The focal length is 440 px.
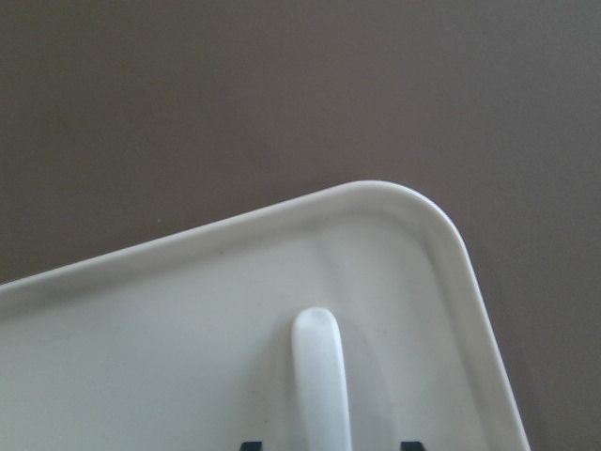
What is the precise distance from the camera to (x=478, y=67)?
171 millimetres

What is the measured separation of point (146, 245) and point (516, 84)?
0.154 metres

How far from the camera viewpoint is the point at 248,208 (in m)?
0.166

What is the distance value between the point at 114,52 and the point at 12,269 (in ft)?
0.300

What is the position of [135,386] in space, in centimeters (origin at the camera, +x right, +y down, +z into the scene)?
(-6.0, 5.7, 15.7)

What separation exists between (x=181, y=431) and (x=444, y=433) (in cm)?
9.4

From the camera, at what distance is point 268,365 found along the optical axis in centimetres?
15.8

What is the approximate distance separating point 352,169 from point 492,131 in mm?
56

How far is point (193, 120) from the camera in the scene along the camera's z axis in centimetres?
16.8

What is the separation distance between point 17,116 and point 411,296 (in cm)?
16.5

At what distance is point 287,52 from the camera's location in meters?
0.170

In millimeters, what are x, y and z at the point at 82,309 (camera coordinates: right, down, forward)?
(-80, 30, 159)

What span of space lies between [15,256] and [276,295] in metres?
0.100

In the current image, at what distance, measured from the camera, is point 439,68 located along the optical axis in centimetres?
17.0

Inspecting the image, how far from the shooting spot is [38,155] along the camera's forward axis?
167 millimetres

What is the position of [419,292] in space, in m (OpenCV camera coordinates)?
(0.043, 0.024, 0.161)

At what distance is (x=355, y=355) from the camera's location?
158 millimetres

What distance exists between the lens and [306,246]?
0.162 m
